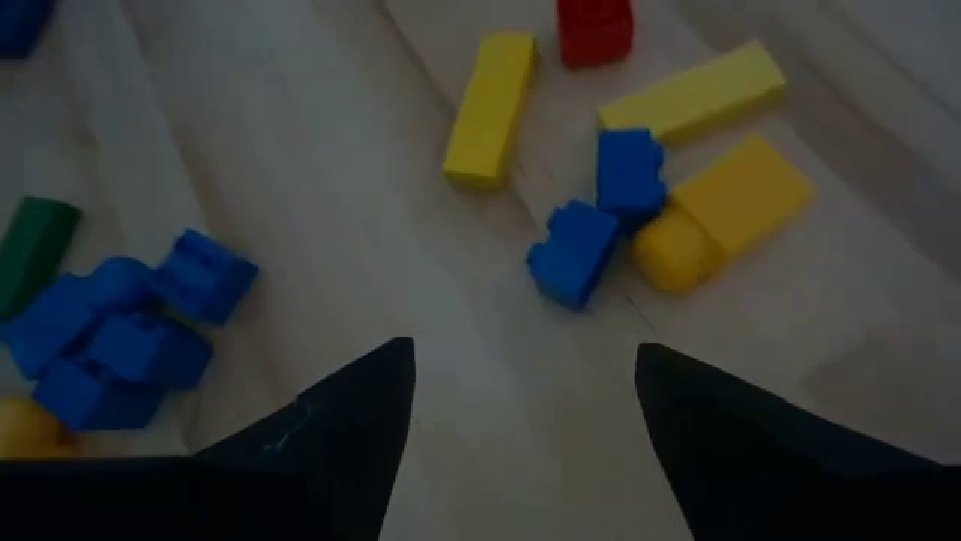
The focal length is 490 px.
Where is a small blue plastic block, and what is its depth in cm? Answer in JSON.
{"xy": [201, 277], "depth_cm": 21.6}
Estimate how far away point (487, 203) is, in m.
0.221
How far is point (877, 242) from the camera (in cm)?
18.4
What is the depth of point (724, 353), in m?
0.183
